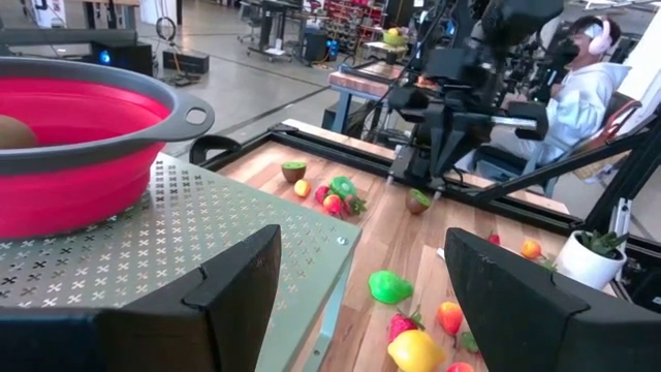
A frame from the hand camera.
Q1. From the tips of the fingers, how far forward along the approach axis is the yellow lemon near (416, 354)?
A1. 0.162 m along the approach axis.

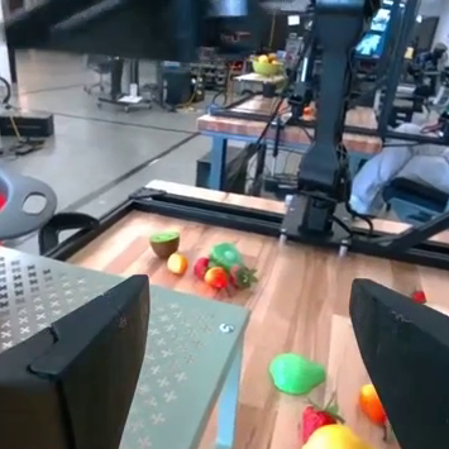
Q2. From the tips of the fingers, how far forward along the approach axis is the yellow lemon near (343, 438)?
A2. 0.165 m along the approach axis.

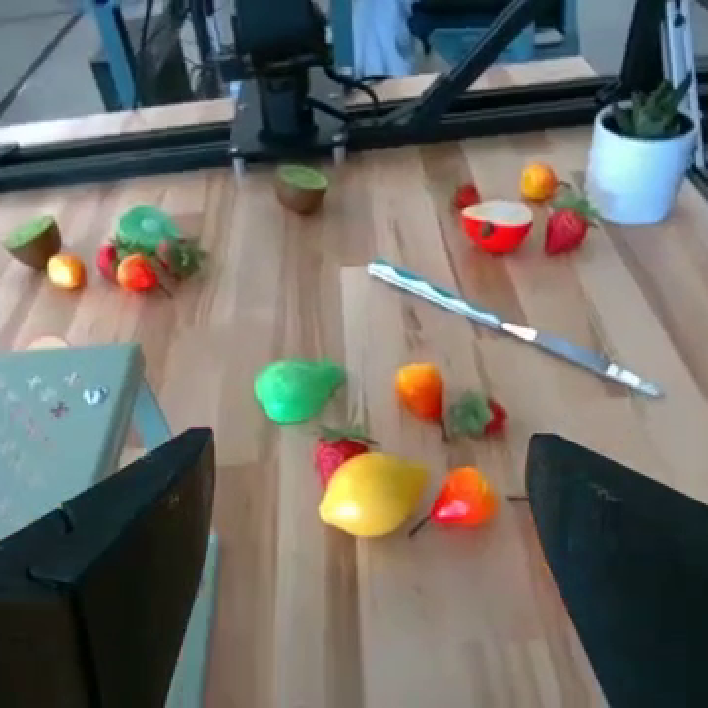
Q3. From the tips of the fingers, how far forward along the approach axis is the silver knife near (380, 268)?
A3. 0.407 m along the approach axis.

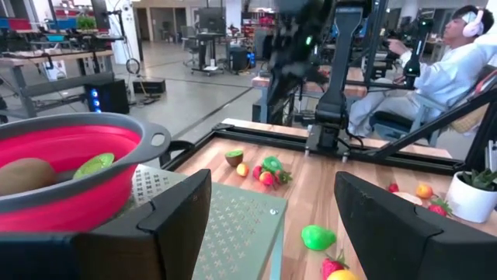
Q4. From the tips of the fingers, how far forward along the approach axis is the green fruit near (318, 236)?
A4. 0.253 m along the approach axis.

